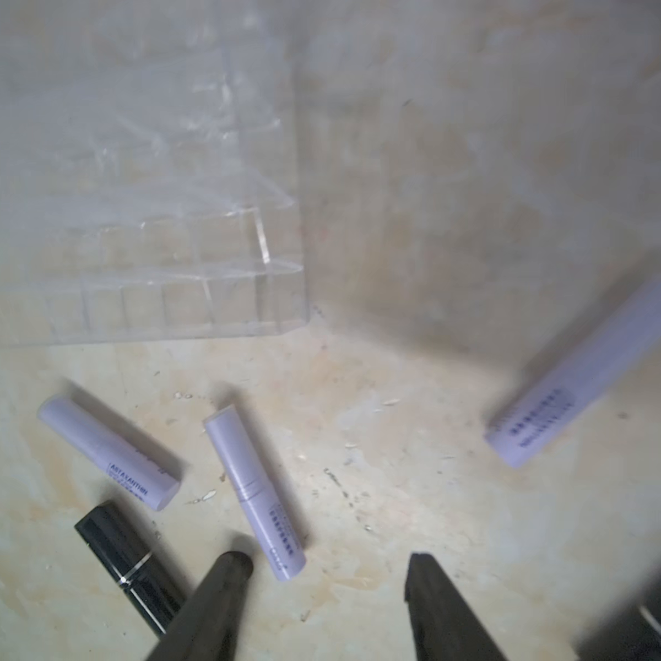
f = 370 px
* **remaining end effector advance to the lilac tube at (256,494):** 66 millimeters
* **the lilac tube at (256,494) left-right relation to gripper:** Left
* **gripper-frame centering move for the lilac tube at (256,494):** 32 millimeters left / 46 millimeters down
